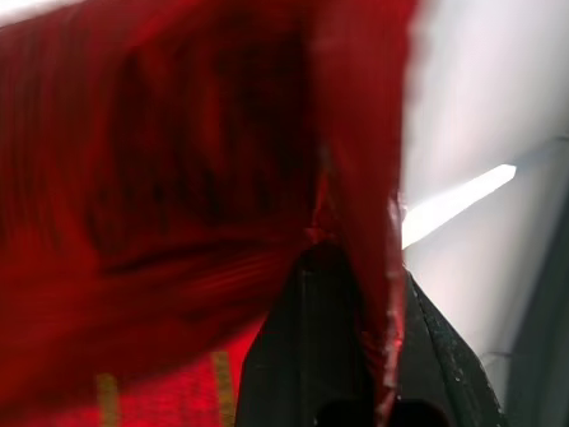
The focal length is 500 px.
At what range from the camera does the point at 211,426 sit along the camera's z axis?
0.09m

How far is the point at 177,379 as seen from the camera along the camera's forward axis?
0.327ft

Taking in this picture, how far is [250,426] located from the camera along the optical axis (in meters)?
0.06

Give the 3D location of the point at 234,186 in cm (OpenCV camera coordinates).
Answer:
(-1.0, -0.5, 10.2)

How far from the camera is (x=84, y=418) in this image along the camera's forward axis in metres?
0.10

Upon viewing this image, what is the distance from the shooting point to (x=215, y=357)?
98mm

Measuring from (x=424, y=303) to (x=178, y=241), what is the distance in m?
0.05

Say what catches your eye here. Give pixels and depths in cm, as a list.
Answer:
- red foil (148, 256): 10.0 cm

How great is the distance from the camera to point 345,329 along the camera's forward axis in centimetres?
7.0

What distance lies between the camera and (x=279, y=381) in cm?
6.4

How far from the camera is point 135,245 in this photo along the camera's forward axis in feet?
0.33

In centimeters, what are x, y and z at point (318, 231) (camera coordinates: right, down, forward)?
(0.6, 0.3, 9.1)
